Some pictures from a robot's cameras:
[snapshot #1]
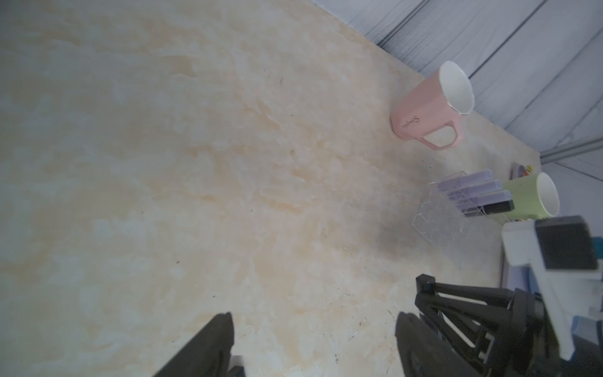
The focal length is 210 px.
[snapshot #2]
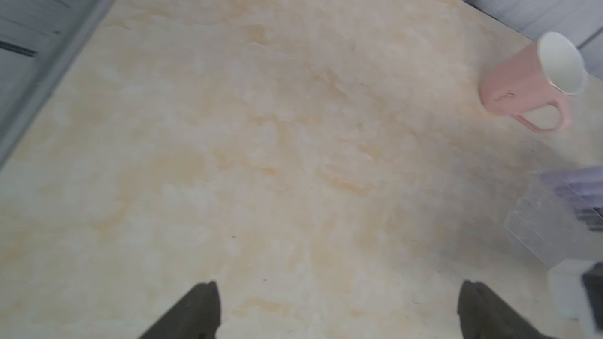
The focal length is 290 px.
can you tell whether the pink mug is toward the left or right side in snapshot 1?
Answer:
Right.
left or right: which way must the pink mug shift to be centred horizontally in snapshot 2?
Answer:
Left.
